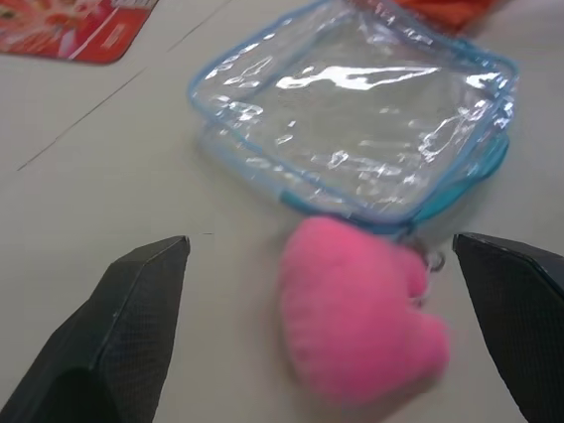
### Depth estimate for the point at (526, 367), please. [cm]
~7.1 centimetres

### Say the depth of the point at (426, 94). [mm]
~330 millimetres

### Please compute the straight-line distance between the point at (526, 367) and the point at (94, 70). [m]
~0.452 metres

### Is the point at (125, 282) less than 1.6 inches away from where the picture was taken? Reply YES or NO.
NO

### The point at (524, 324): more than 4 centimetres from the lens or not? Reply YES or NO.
YES

